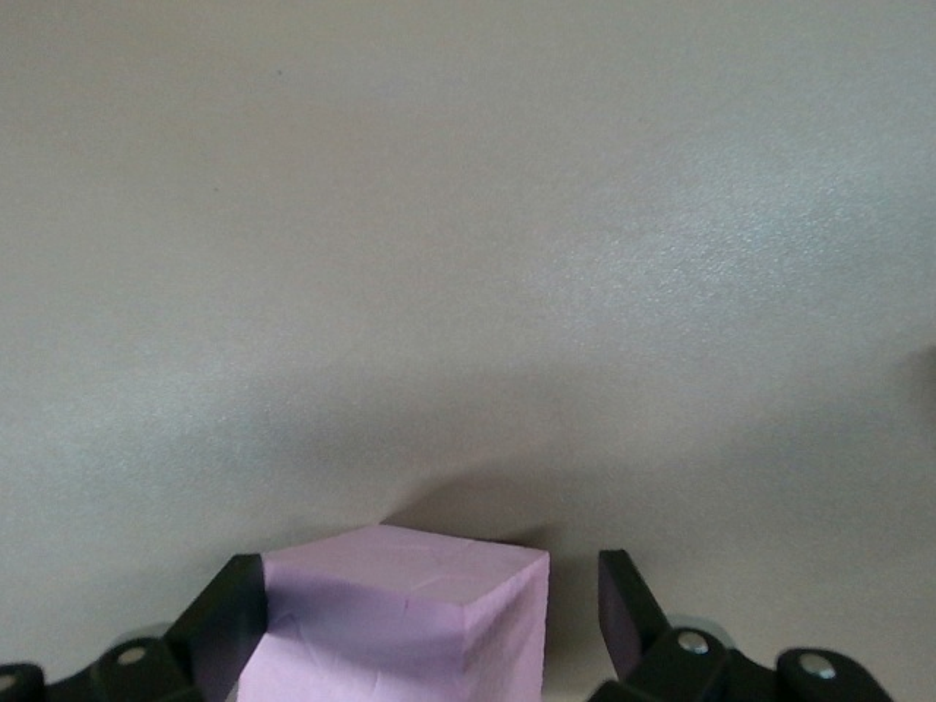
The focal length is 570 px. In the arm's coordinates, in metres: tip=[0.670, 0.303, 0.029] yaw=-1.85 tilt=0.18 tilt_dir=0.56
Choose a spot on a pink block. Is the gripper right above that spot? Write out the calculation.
Pink block: at (402, 614)
Where the gripper would land: (434, 559)
Error right in the picture ≈ 0.000 m
Error up in the picture ≈ 0.000 m
Picture right, in the arm's axes = (cos(yaw), sin(yaw)) = (cos(-1.85), sin(-1.85)) = (-0.276, -0.961)
Picture up, in the arm's axes = (-sin(yaw), cos(yaw)) = (0.961, -0.276)
Move = error right × picture right + error up × picture up = 0.000 × (-0.276, -0.961) + 0.000 × (0.961, -0.276) = (0.000, 0.000) m
Goal = tip + move = (0.670, 0.303) + (0.000, 0.000) = (0.670, 0.303) m
Length of the move = √(0.000² + 0.000²) = 0.000 m
Lined up (within 0.02 m)? 0.000 < 0.02, so yes
